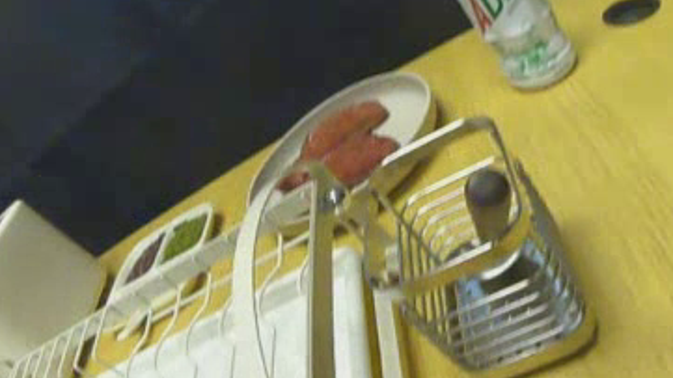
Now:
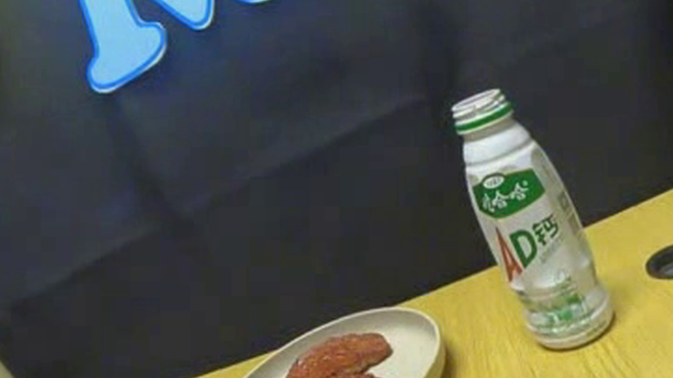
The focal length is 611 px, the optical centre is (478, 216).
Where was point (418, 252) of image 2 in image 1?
[399, 15]
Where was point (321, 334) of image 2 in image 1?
[325, 110]
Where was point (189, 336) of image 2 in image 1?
[205, 144]
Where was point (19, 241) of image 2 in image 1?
[32, 99]
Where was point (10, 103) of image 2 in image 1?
out of view
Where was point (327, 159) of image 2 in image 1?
out of view
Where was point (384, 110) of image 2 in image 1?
out of view
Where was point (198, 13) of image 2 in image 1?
out of view
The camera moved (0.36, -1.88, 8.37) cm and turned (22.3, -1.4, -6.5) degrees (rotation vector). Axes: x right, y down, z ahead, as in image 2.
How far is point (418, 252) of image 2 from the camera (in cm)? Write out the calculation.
Same point in image 1: (399, 15)
Lens distortion: too large to triangulate
Depth by eye ≈ 65.0 cm
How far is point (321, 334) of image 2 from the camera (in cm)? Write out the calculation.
Same point in image 1: (325, 110)
Lens distortion: too large to triangulate
Depth by eye ≈ 56.2 cm
